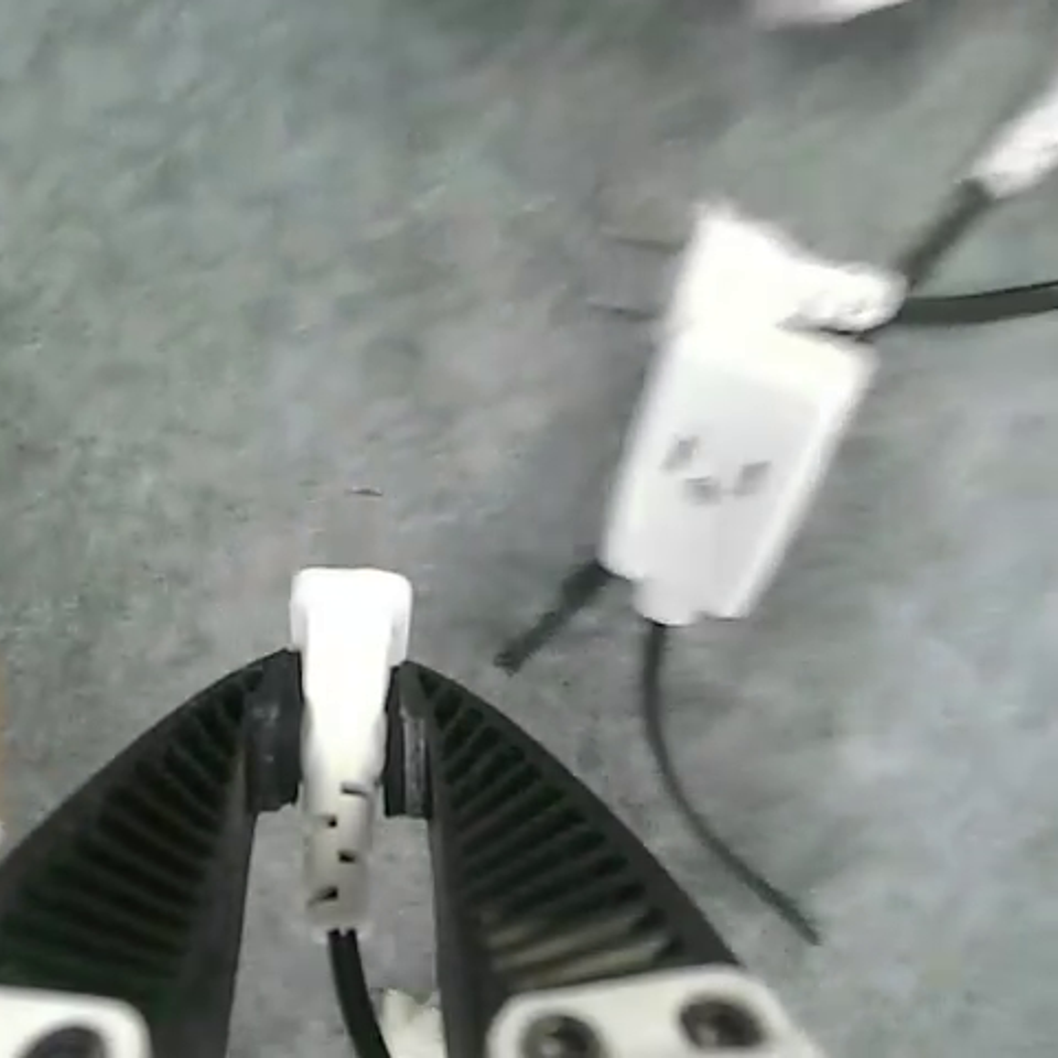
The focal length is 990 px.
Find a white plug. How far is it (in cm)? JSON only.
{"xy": [349, 616], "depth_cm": 12.8}
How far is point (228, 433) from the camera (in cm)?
19.0
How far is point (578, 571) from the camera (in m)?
0.207
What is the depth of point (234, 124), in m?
0.166
